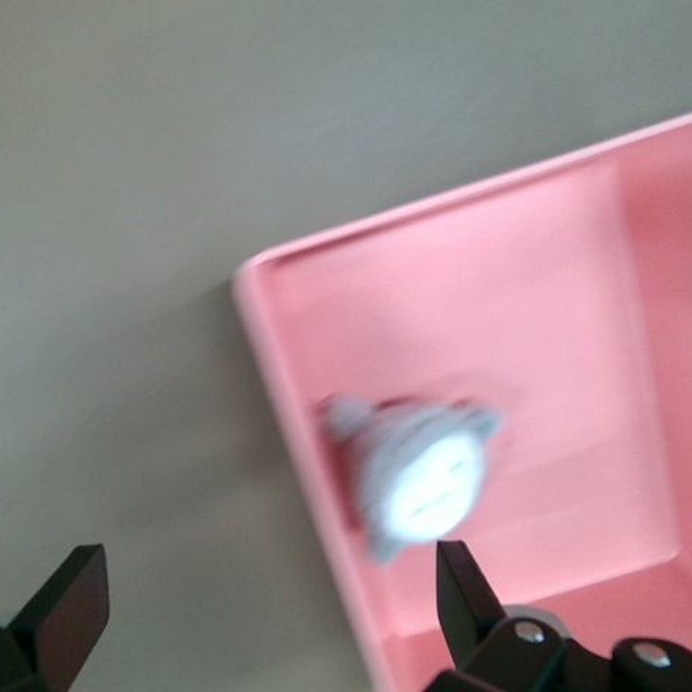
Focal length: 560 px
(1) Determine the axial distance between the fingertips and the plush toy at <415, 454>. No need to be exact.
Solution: ~15 centimeters.
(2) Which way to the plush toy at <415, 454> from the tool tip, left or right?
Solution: Right.
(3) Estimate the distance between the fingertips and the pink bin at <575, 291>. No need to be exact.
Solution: ~29 centimeters.
